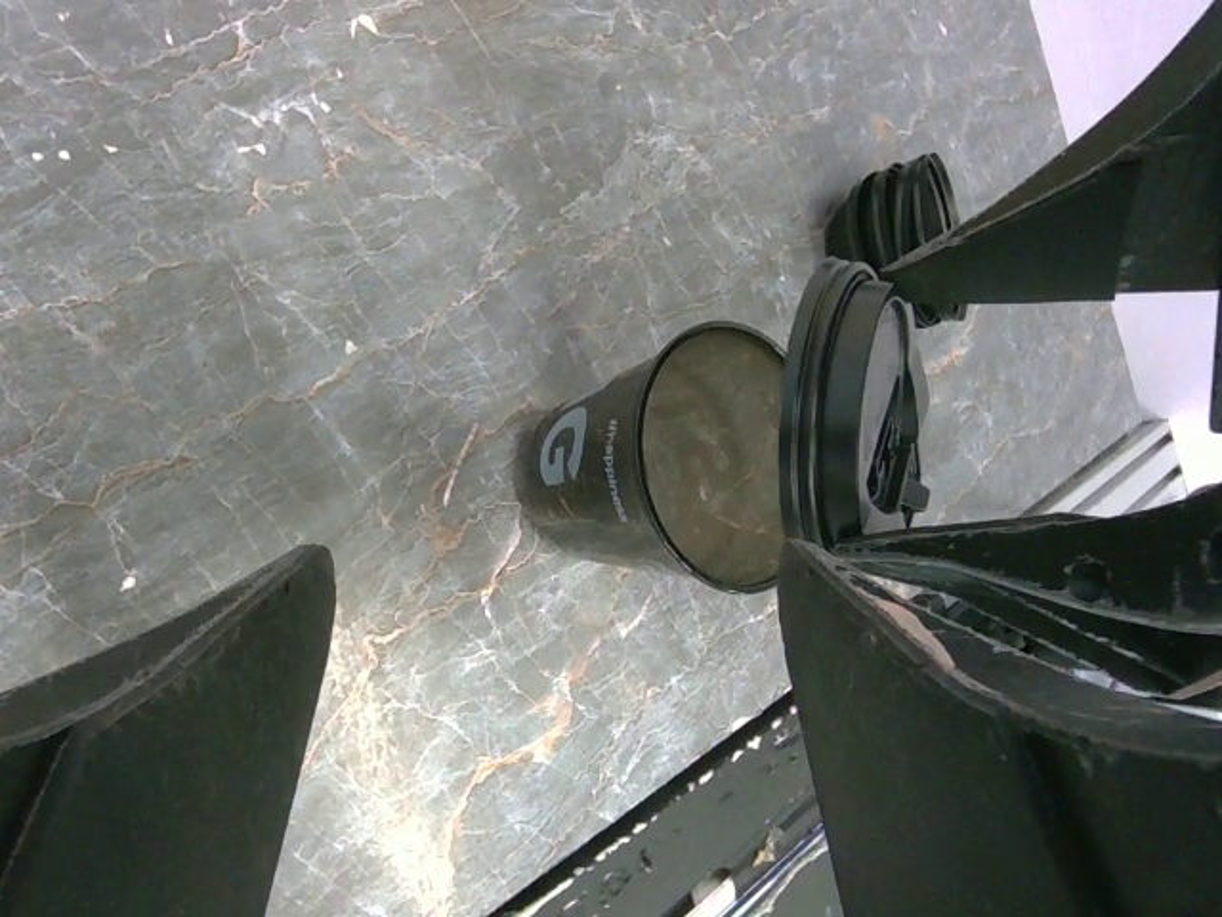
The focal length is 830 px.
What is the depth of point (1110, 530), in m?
0.147
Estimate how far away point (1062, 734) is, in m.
0.066
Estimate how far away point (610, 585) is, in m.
0.349
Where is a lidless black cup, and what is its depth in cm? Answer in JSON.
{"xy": [631, 520], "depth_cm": 25.3}
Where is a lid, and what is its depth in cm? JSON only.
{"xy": [856, 495], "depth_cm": 20.9}
